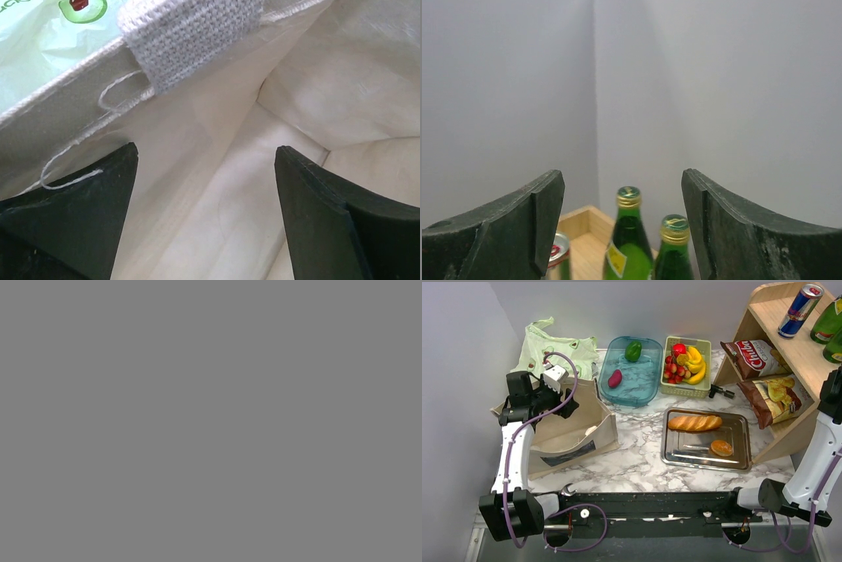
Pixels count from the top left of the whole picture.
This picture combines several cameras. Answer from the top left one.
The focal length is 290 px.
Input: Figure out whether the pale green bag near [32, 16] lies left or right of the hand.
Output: left
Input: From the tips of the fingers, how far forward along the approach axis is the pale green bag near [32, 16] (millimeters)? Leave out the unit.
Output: 121
